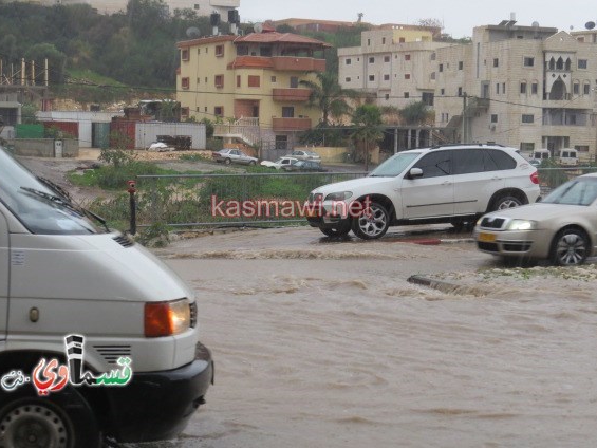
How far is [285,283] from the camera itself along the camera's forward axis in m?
14.4

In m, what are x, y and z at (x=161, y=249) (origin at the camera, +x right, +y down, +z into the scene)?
(-2.50, 0.47, 19.66)

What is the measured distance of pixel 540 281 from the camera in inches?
567

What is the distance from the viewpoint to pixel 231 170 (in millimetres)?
46045

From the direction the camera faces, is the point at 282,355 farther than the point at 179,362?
Yes

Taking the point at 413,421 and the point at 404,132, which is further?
the point at 404,132

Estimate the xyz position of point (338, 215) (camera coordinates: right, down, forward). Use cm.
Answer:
(75, -17, 2021)

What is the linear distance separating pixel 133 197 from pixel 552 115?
4448 centimetres

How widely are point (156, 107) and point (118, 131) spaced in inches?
371

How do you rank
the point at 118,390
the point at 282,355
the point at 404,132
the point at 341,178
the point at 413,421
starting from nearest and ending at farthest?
the point at 118,390 < the point at 413,421 < the point at 282,355 < the point at 341,178 < the point at 404,132

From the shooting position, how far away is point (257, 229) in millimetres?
24010

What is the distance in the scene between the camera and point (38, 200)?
6.28m

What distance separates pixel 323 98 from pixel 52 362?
200 ft

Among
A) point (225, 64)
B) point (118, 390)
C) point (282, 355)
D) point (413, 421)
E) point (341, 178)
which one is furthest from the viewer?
point (225, 64)

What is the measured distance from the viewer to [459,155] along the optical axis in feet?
68.9

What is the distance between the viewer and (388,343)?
10514mm

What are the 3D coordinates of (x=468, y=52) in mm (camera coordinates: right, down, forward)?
(9663, -9753, 61500)

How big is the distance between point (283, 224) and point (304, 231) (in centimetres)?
168

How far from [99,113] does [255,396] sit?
189 ft

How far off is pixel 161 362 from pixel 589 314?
7.64m

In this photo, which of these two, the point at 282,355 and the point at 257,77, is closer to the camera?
the point at 282,355

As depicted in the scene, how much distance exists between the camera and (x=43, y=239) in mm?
5796

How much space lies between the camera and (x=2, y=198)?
19.5 ft
